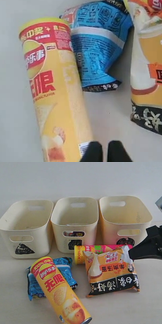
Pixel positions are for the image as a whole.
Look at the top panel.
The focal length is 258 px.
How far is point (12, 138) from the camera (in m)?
0.498
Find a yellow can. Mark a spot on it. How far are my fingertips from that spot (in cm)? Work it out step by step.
Where the fingertips would meet: pixel (104, 159), depth: about 12.0 cm
Yellow can: pixel (56, 101), depth: about 30.5 cm
Ahead = object depth - fingertip depth = 30.5 - 12.0 = 18.5 cm
Right of the fingertips: about -5.7 cm
Down from the fingertips: about -1.9 cm
Distance = sqrt(ahead^2 + right^2 + down^2) = sqrt(18.5^2 + (-5.7)^2 + (-1.9)^2) = 19.5 cm
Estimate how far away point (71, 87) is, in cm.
31.7
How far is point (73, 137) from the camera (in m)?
0.298
